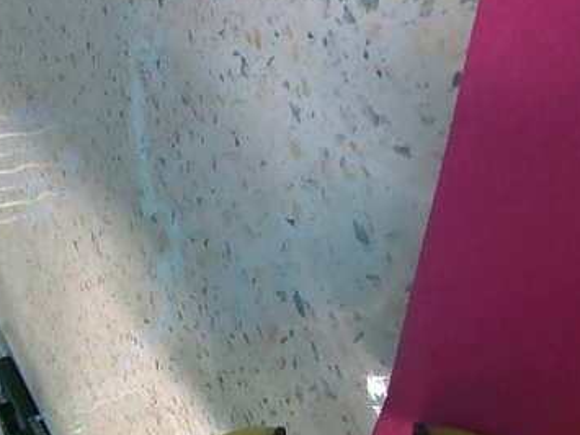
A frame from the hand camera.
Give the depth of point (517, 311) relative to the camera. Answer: 7.3 cm
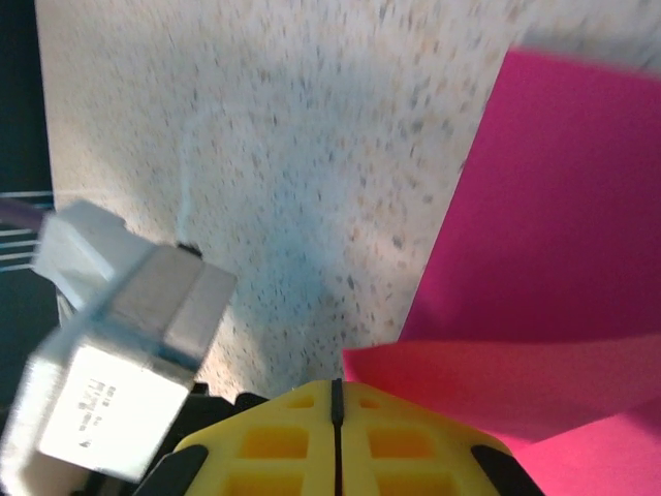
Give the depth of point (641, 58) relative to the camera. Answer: 7.8 cm
